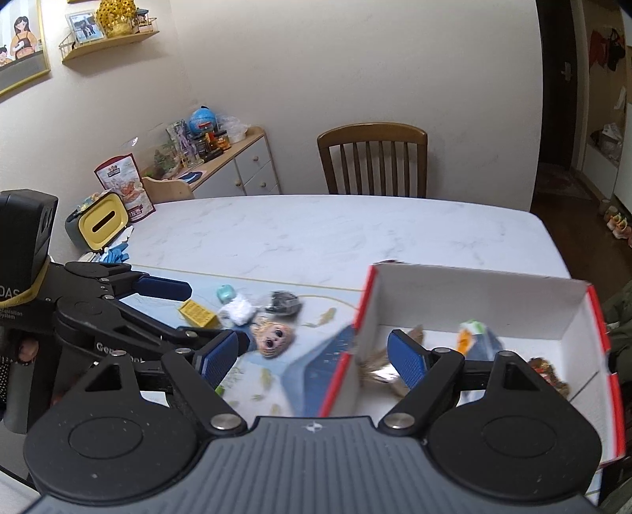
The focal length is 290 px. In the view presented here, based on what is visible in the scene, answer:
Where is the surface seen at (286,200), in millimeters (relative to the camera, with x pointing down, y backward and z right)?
(-160, -735, -69)

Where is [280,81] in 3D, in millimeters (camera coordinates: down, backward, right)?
(-811, -1130, -148)

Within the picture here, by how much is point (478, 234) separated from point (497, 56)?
90.5 centimetres

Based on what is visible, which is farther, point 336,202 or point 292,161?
point 292,161

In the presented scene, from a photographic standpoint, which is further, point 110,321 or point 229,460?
point 110,321

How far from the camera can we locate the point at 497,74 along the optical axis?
32.55 inches

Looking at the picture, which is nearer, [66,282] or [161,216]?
[66,282]

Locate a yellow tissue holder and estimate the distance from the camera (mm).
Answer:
(101, 222), 728 mm

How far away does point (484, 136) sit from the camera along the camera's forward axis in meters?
1.019

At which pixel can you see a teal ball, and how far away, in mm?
[225,293], 477 mm

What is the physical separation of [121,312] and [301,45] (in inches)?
50.28

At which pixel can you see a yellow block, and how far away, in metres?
[198,312], 0.436 metres

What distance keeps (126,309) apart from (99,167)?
0.910 m

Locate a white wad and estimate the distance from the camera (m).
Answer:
(237, 310), 0.441 m

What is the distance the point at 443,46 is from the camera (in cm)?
83.7

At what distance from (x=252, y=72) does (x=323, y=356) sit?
50.40 inches

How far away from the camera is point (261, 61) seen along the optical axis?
1.081 meters

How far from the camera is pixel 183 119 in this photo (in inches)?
47.53

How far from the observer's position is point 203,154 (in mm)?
1161

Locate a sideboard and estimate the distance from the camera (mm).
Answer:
(237, 166), 1138 mm

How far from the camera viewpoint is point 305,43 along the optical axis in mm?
988

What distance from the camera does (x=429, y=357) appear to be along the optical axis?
9.5 centimetres
